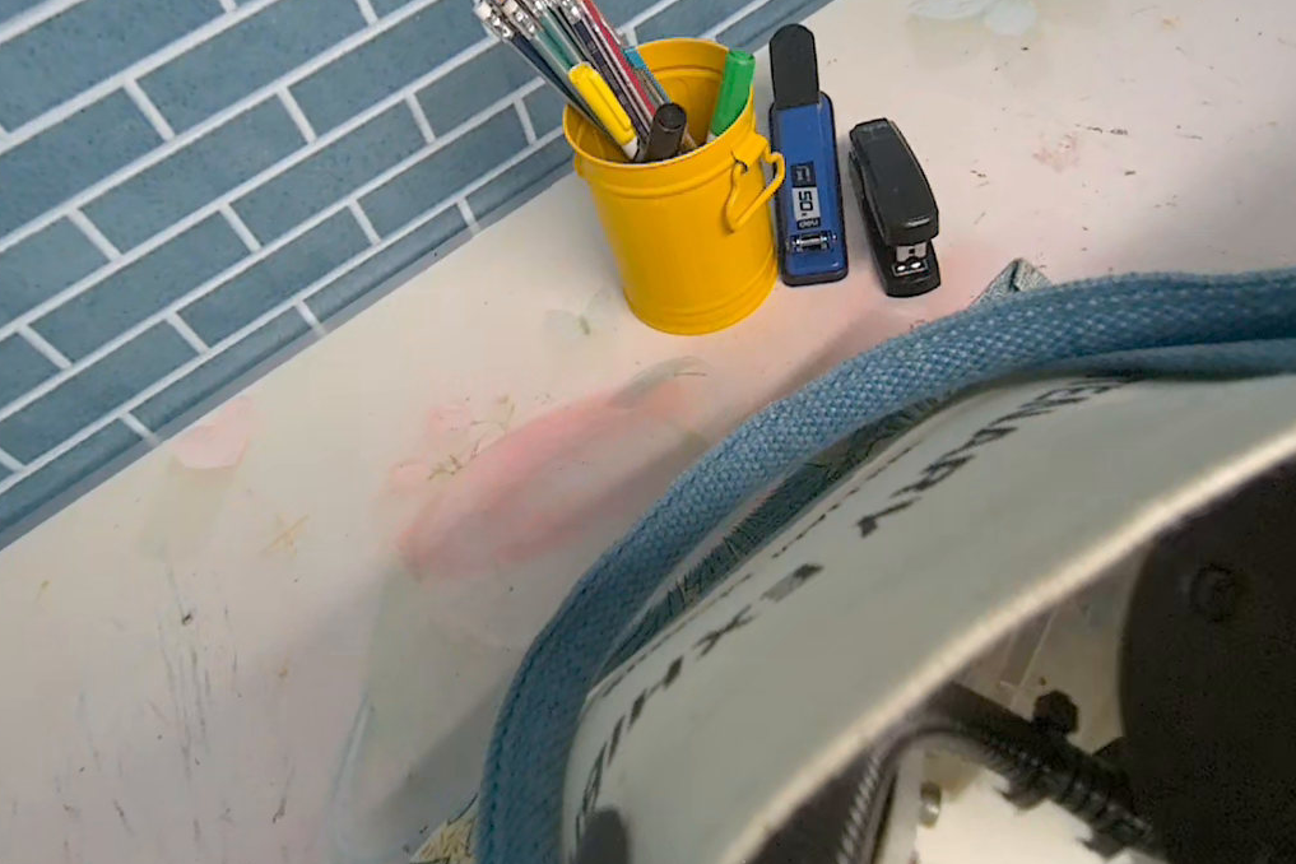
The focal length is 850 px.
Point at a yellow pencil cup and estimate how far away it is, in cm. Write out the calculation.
Pixel: (679, 210)
Edge pixels: (601, 218), (772, 152)
Apparent size = √((772 − 601)² + (218 − 152)²) = 183 px
Real size ≈ 9.1 cm
Distance from the camera = focal length × real size ÷ apparent size = 850 × 9.1 ÷ 183 = 42.3 cm
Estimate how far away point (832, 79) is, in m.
0.580
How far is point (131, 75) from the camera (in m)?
0.438
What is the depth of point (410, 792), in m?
0.367
